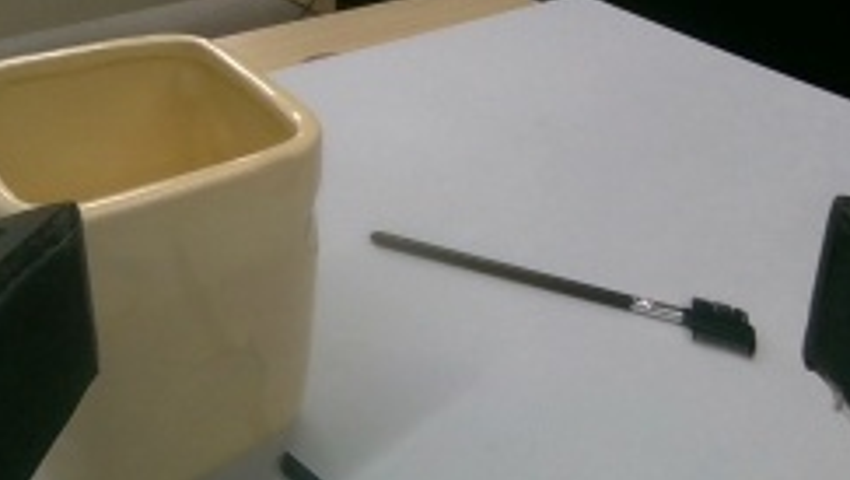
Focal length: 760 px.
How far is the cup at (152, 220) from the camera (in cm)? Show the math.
True size: about 12.8 cm
Edge pixels: (92, 48), (235, 458)
Apparent size = sqrt((235 - 92)^2 + (458 - 48)^2) = 434 px
Distance = focal length * true size / apparent size = 760 * 12.8 / 434 = 22.4 cm
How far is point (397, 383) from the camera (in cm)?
26.8
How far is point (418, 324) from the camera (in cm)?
29.5
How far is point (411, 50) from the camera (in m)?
0.512
